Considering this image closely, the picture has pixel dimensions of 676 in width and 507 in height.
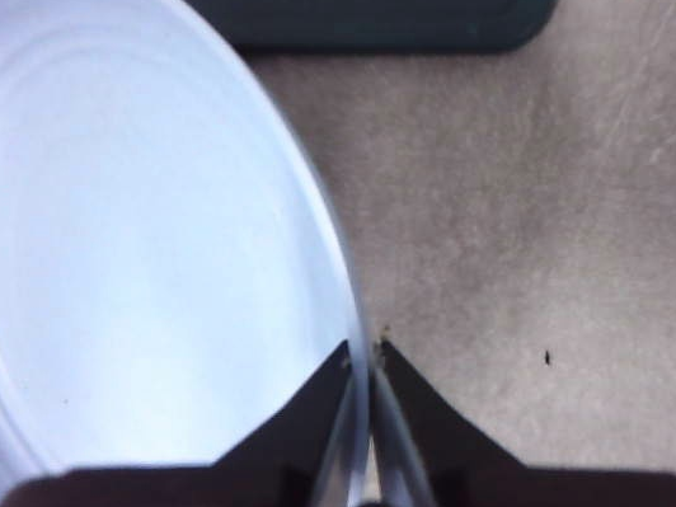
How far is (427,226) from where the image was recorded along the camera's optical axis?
25.4 centimetres

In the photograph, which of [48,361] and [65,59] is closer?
[65,59]

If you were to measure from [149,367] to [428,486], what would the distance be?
5.40 inches

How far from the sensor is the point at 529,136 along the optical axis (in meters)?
0.239

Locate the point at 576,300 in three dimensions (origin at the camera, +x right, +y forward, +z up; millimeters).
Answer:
(97, 230, -19)

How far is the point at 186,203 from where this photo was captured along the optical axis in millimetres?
171

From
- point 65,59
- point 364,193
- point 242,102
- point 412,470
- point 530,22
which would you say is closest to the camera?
point 412,470

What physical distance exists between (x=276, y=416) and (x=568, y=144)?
0.616 ft

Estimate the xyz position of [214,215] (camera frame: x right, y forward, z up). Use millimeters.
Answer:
(-36, 167, 11)

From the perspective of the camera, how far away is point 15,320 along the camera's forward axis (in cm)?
21.0

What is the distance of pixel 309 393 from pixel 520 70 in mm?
191

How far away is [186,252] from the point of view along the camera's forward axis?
176 millimetres

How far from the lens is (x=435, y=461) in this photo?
3.14 inches

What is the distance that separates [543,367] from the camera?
0.770 ft

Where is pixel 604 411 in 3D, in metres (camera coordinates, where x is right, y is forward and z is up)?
(0.106, 0.226, -0.063)

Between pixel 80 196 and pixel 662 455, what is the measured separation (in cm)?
23.1

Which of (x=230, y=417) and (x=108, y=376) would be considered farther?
(x=108, y=376)

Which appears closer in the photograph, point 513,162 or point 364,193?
point 513,162

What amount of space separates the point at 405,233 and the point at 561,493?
0.206m

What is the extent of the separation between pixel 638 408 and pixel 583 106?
4.84 inches

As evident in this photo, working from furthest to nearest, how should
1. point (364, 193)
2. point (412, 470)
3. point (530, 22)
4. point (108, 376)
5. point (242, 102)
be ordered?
point (364, 193) > point (530, 22) > point (108, 376) > point (242, 102) > point (412, 470)

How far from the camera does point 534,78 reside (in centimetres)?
23.8

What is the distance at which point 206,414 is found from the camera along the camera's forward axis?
7.15 inches
